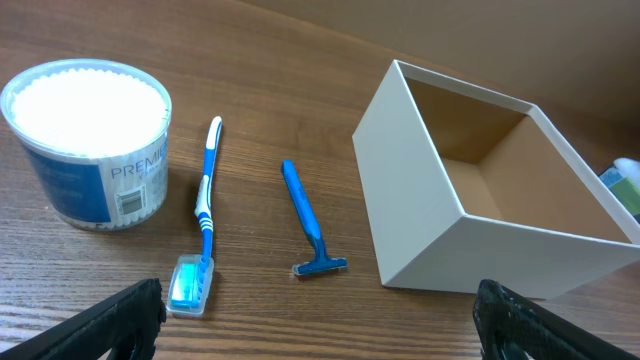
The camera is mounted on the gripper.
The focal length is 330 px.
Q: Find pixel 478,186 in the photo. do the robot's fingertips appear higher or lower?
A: lower
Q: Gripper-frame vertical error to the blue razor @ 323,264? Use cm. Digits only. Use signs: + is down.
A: +9.6
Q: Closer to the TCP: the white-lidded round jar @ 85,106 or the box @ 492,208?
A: white-lidded round jar
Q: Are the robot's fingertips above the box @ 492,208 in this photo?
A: no
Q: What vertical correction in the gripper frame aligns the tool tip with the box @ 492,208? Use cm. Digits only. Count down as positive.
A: +12.7
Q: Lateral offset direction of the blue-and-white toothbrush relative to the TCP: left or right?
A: left
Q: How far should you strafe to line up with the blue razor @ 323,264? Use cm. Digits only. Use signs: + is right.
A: +0.3
